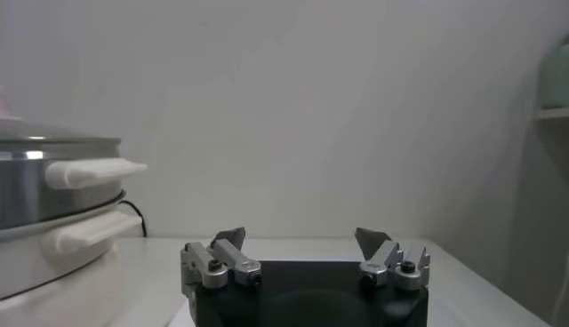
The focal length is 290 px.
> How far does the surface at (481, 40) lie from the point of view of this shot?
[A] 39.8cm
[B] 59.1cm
B
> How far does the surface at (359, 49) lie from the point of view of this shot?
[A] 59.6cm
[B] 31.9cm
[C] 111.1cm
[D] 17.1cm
A
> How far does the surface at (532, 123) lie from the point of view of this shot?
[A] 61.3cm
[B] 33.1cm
A
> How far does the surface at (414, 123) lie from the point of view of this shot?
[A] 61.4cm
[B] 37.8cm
A
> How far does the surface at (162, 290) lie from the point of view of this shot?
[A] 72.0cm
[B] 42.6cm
B
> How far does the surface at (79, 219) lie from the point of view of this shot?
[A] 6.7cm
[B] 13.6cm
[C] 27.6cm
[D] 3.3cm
C
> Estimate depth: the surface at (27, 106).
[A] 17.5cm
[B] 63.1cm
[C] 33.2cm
B
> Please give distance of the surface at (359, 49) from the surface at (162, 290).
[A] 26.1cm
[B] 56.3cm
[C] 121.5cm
B
